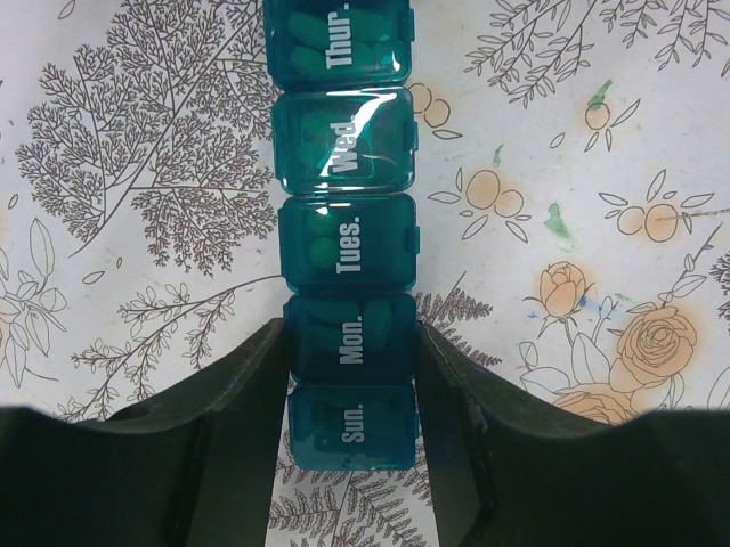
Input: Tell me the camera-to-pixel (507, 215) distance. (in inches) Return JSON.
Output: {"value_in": 5.9}
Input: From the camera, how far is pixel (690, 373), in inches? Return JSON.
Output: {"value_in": 6.1}
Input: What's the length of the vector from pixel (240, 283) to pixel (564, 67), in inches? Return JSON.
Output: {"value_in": 5.0}
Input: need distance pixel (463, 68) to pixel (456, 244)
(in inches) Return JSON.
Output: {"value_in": 2.2}
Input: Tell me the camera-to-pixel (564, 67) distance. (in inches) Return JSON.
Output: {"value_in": 5.6}
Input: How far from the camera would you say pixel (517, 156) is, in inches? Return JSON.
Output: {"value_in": 5.7}
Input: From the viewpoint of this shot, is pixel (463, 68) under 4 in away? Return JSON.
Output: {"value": false}
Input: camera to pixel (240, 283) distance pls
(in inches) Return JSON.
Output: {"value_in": 6.1}
